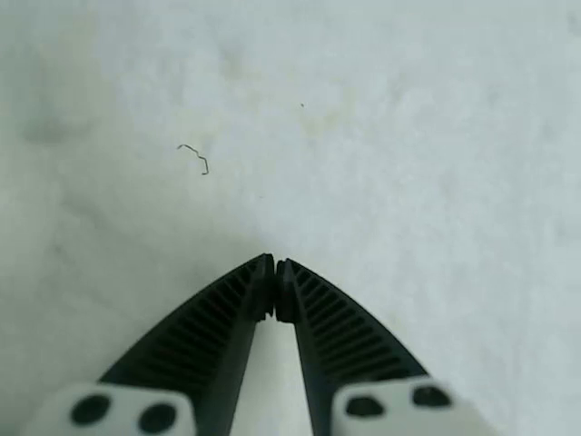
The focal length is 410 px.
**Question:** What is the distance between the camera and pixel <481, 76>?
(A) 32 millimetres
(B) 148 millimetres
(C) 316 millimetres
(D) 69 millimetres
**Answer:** (B)

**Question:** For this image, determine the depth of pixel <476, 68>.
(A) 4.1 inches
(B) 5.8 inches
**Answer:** (B)

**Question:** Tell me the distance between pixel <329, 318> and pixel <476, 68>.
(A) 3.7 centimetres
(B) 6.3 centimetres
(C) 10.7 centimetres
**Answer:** (C)

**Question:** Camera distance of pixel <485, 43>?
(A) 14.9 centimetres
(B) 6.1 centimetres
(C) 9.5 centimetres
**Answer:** (A)

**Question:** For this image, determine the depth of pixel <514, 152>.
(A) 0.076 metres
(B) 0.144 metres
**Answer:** (B)

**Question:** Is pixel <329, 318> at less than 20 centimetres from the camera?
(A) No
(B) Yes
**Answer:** (B)

